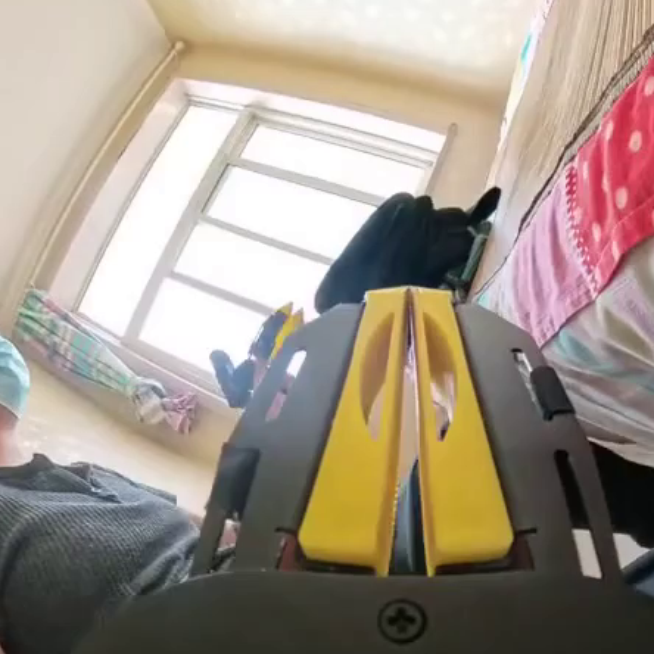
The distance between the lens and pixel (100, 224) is 2.6m.
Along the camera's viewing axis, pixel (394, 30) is 1.9m out.
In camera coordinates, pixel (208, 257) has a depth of 2.6m.
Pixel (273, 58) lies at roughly 2.5m from the camera.
